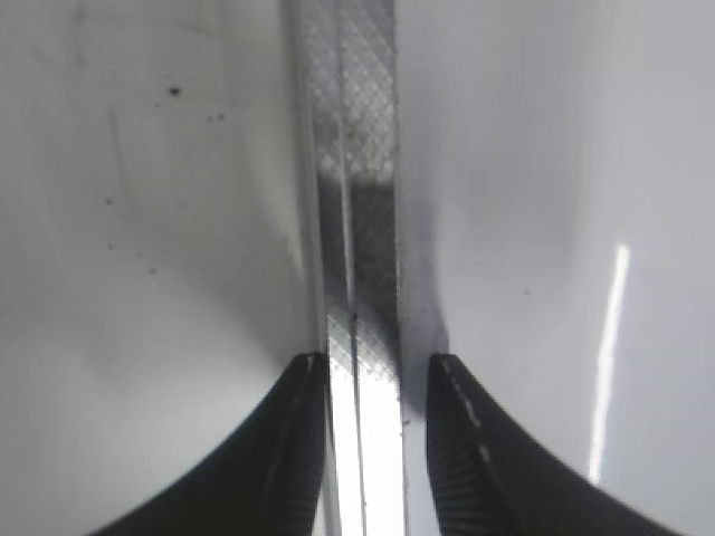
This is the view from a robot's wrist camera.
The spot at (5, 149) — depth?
10.2 centimeters
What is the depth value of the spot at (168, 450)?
12.9 centimeters
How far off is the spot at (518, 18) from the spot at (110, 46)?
7.7 centimeters
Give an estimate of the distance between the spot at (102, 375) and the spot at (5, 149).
5.0 centimeters
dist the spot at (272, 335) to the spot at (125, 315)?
3.1 centimeters
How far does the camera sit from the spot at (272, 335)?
12.4 centimeters
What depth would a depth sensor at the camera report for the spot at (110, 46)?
10.0 centimeters
